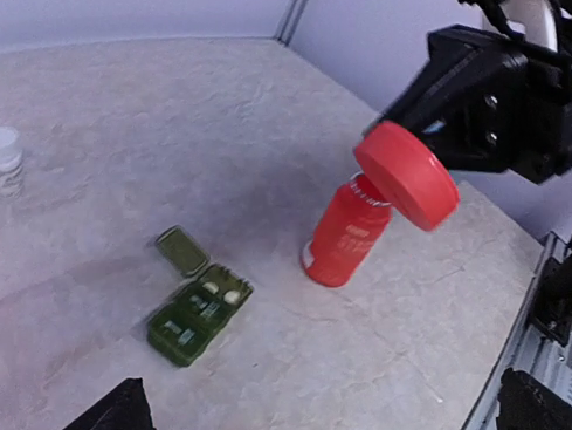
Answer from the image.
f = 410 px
With depth measured from the camera, does `depth(the bottle at (356, 218)) > depth(the cap at (407, 173))` hold?
Yes
Would lifting the cap at (407, 173) straight up in the picture leave it on the right side of the image?
Yes
